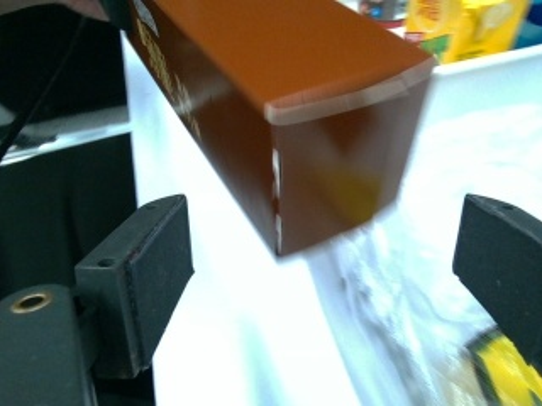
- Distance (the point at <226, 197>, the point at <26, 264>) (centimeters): 19.8
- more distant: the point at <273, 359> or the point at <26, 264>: point at <26, 264>
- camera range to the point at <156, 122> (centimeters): 32.6
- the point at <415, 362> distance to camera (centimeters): 17.6
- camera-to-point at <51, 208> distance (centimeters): 36.3
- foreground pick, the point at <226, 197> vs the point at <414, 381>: point at <414, 381>
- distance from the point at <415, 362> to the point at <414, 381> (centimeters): 0.9
